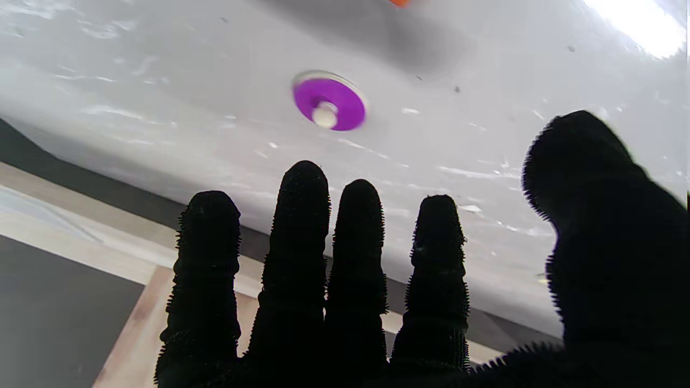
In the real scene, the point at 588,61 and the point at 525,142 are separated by 5.1 cm, point to point.
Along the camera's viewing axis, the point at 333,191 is 28.1 cm out.
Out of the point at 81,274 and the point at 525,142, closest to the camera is the point at 525,142.
